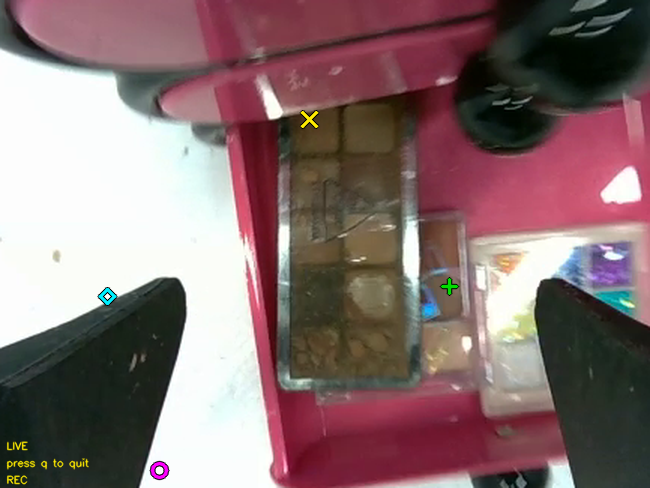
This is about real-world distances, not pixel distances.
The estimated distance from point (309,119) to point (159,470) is 0.159m.
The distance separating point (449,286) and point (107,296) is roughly 0.142m.
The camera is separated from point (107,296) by 0.255m.
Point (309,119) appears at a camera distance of 0.219m.
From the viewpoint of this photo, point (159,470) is 0.255m away.
